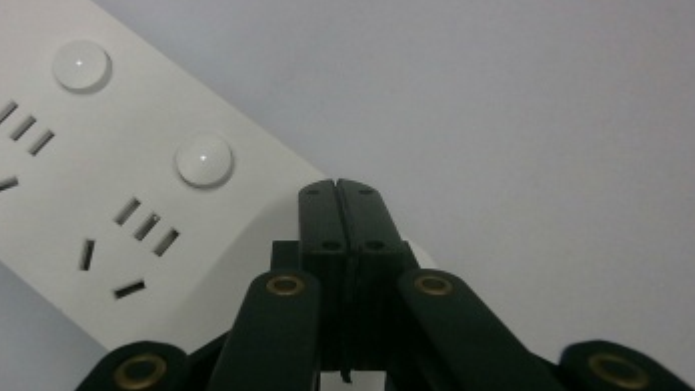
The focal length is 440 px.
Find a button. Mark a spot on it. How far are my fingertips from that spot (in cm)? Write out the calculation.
Where the fingertips would meet: pixel (323, 219), depth ~ 10.8 cm
Button: pixel (81, 69), depth ~ 11.6 cm
Forward = object depth - fingertip depth = 11.6 - 10.8 = 0.8 cm
Right of the fingertips ~ -6.4 cm
Down from the fingertips ~ -4.1 cm
Straight-line distance = sqrt(forward**2 + right**2 + down**2) = sqrt(0.8**2 + (-6.4)**2 + (-4.1)**2) = 7.6 cm
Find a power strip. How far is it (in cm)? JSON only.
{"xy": [117, 183], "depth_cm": 11.2}
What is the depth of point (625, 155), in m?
0.154
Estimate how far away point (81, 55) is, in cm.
11.6
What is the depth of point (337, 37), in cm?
15.7
